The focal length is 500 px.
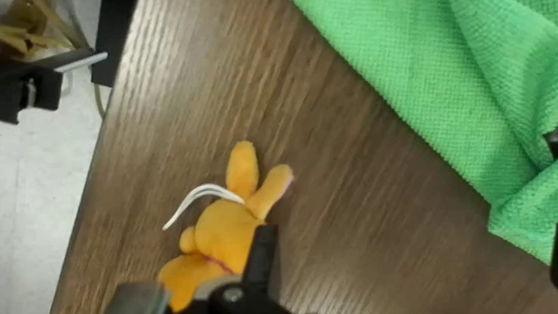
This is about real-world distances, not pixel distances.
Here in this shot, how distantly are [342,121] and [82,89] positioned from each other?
86.5cm

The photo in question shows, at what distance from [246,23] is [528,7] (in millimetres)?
114

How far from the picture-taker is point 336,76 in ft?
0.72

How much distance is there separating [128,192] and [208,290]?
6.0 cm

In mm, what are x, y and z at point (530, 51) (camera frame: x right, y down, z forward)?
(101, -43, 196)

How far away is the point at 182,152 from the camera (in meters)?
0.24

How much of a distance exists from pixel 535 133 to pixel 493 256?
7.4 cm

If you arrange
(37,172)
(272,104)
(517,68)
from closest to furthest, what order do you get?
(517,68), (272,104), (37,172)

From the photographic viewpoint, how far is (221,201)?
240 millimetres

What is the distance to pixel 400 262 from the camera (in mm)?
252

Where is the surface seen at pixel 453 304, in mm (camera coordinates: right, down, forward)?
(94, 80, 260)

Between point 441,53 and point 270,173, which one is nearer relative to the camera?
point 441,53

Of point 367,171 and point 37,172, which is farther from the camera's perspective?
point 37,172

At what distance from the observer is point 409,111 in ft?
0.70

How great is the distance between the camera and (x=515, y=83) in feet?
0.66

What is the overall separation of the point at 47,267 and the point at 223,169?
1.05 meters

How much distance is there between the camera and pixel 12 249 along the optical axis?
1126mm

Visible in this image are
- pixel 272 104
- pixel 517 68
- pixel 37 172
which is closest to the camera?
pixel 517 68

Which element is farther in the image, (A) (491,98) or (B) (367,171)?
(B) (367,171)

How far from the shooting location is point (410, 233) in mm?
246

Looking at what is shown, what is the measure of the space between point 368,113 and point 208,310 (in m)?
0.14

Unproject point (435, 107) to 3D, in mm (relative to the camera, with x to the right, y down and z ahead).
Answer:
(68, -22, 214)

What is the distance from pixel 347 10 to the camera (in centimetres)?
20.2
